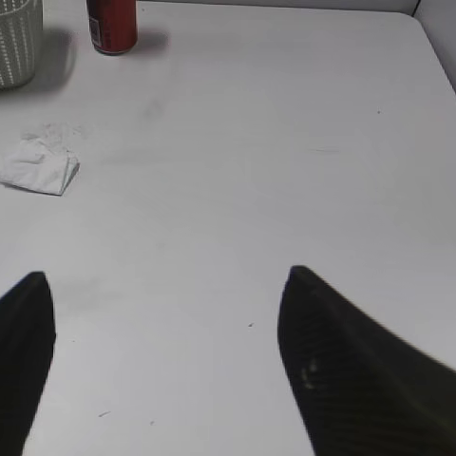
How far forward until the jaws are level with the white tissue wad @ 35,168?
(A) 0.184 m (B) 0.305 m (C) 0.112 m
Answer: B
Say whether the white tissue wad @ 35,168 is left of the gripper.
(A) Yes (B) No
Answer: A
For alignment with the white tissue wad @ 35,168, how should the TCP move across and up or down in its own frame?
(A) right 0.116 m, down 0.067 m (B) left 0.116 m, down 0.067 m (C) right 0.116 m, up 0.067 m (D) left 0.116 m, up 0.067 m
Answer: B
